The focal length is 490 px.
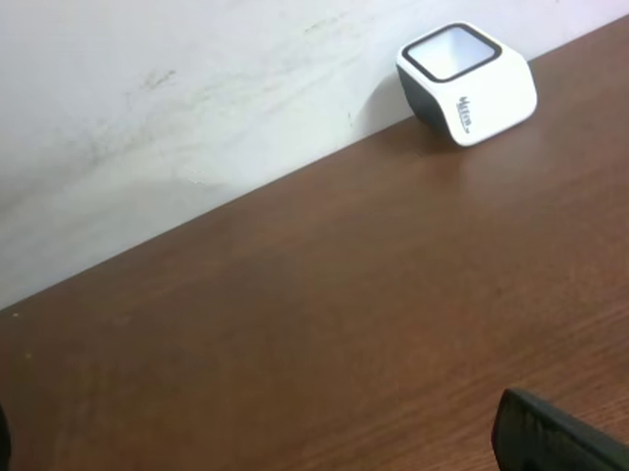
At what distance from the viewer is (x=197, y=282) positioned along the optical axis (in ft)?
1.610

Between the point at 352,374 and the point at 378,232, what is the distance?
0.525ft

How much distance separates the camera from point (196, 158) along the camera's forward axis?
0.598 m

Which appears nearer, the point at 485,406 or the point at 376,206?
the point at 485,406

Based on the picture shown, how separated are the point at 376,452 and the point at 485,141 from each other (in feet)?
1.130

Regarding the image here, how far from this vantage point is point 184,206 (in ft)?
2.043

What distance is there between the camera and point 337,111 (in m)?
0.608

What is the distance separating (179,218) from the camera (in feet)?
2.063

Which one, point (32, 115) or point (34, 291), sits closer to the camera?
point (32, 115)

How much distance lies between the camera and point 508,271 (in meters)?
0.349

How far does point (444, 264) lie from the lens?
1.239ft

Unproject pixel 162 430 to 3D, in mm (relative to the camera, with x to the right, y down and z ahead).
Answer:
(-108, 139, 337)

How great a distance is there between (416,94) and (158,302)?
0.352 meters

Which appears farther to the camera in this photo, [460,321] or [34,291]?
[34,291]

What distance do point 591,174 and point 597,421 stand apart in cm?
22.1

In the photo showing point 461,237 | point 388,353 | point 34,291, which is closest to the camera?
point 388,353

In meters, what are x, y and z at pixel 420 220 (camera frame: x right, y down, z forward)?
(0.090, -0.013, 0.438)

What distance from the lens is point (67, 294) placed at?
585 mm

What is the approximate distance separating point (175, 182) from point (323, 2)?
27.1 cm

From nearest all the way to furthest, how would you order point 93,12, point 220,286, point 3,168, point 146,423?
point 146,423 → point 220,286 → point 93,12 → point 3,168

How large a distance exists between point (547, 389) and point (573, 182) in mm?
197

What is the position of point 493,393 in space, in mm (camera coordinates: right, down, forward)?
(96, 86, 277)

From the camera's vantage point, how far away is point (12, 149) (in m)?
0.548
